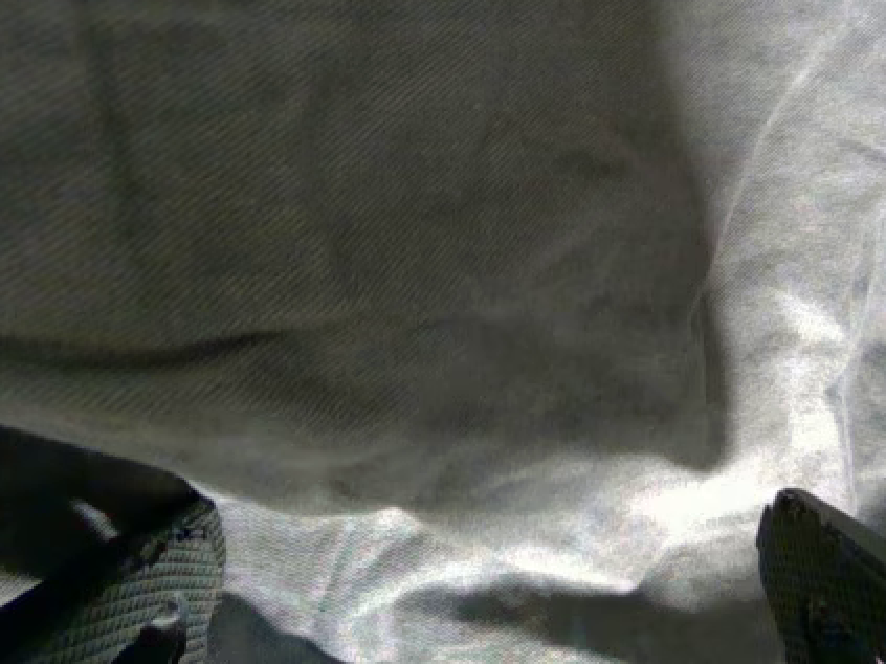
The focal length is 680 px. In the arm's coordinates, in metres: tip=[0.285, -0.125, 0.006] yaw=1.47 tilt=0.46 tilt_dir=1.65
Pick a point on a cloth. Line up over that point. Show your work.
Cloth: pixel (501, 233)
Spot straight below the gripper: (441, 465)
Gap right in the picture ~ 0.011 m
Gap up in the picture ~ 0.036 m
Picture right, in the arm's axes = (cos(yaw), sin(yaw)) = (cos(1.47), sin(1.47)) = (0.101, 0.995)
Picture up, in the arm's axes = (-sin(yaw), cos(yaw)) = (-0.995, 0.101)
Move = gap right * picture right + gap up * picture up = 0.011 * (0.101, 0.995) + 0.036 * (-0.995, 0.101) = (-0.035, 0.015) m
New position = tip + move = (0.285, -0.125) + (-0.035, 0.015) = (0.250, -0.110) m
Distance to move = sqrt((-0.035)**2 + 0.015**2) = 0.038 m
Already lined up (within 0.02 m)? 0.038 >= 0.02, so no
